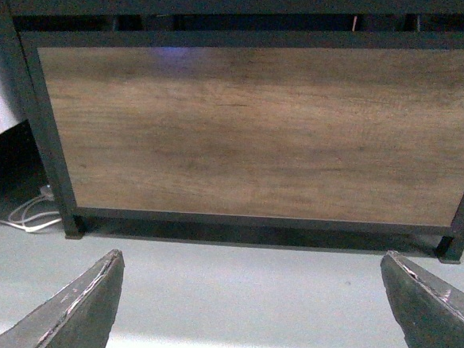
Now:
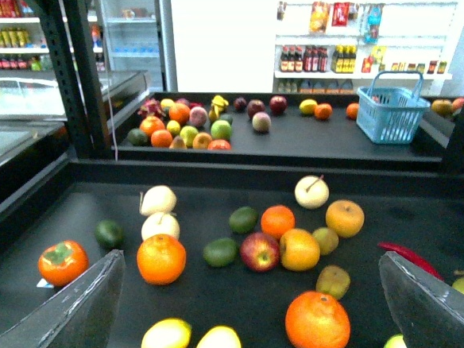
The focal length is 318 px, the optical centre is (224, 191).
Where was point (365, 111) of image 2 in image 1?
hidden
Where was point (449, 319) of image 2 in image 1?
on the gripper
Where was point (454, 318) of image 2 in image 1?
on the gripper
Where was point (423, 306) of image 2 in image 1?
on the gripper
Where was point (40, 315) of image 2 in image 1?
on the gripper
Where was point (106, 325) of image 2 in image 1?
on the gripper
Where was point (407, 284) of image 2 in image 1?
on the gripper
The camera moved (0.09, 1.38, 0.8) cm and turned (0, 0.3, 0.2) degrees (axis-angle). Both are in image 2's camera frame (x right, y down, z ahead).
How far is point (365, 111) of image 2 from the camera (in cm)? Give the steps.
Match in image 1: hidden, so can't triangulate
Depth by eye ≈ 132.6 cm
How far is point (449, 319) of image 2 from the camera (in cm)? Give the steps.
Match in image 1: it moves with the camera, so can't triangulate
Depth by eye ≈ 7.3 cm
